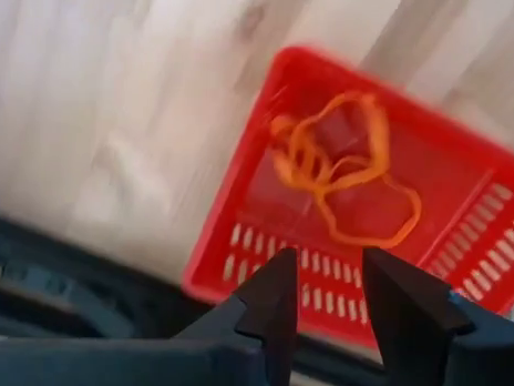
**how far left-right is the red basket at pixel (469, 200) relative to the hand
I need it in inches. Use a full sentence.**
The sideways correction needed to align the end effector with the red basket at pixel (469, 200) is 3.6 in right.

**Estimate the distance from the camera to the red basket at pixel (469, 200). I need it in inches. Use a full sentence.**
The picture puts the red basket at pixel (469, 200) at a depth of 8.2 in.

